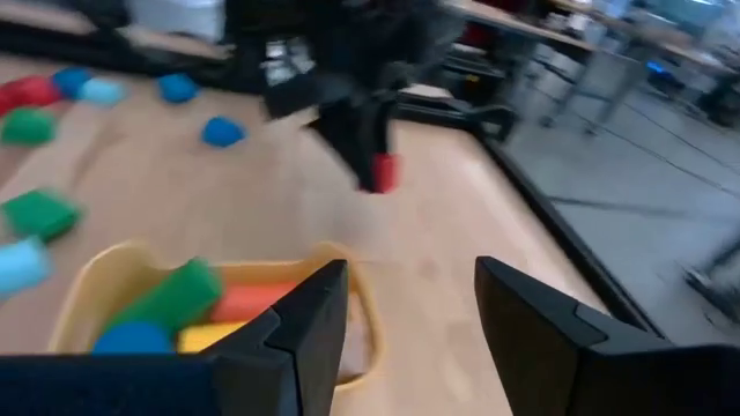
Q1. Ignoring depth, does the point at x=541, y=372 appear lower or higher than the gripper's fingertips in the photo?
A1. The point at x=541, y=372 is lower in the photo.

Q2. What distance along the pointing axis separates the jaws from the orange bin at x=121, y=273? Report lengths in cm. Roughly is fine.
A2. About 9 cm along the axis.

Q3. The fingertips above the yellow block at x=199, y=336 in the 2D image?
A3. Yes.

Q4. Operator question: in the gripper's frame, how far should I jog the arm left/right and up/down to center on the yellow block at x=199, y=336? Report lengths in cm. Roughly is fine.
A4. Move the gripper 11 cm to the left and 9 cm down.

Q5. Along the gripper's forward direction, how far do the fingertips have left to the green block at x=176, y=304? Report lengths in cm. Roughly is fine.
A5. I'd say 8 cm.

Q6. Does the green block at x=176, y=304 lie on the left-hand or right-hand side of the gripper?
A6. I'd say left.

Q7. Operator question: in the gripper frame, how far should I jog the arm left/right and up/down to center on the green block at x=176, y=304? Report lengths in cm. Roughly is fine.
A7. The in-plane displacement from the gripper axis to the green block at x=176, y=304 amounts to 12 cm to the left and 7 cm down.

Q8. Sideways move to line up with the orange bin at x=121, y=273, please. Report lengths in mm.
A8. 155 mm to the left, more or less.

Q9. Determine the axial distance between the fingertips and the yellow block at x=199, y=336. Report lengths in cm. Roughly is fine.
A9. Still 8 cm.

